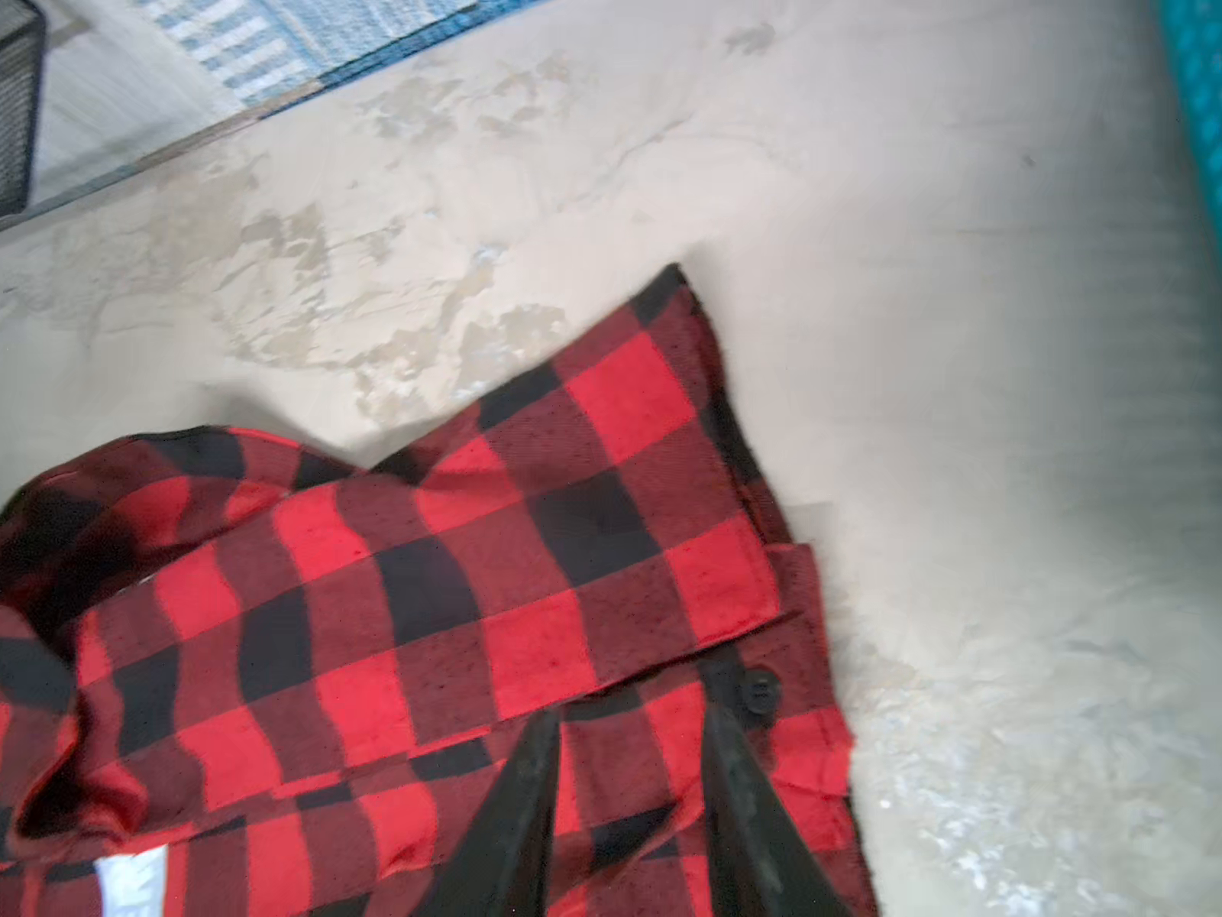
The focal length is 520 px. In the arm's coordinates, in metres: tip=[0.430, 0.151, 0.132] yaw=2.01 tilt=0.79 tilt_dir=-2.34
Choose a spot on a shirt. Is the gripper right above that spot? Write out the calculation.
Shirt: pixel (238, 663)
Where the gripper would land: (711, 678)
Offset right in the picture ~ -0.215 m
Offset up in the picture ~ -0.002 m
Picture right, in the arm's axes = (cos(yaw), sin(yaw)) = (cos(2.01), sin(2.01)) = (-0.425, 0.905)
Picture up, in the arm's axes = (-sin(yaw), cos(yaw)) = (-0.905, -0.425)
Move = offset right * picture right + offset up * picture up = -0.215 * (-0.425, 0.905) + (-0.002) * (-0.905, -0.425) = (0.093, -0.194) m
Target = tip + move = (0.430, 0.151) + (0.093, -0.194) = (0.523, -0.043) m
Distance to move = sqrt(0.093**2 + (-0.194)**2) = 0.215 m
Lined up (within 0.02 m)? 0.215 >= 0.02, so no
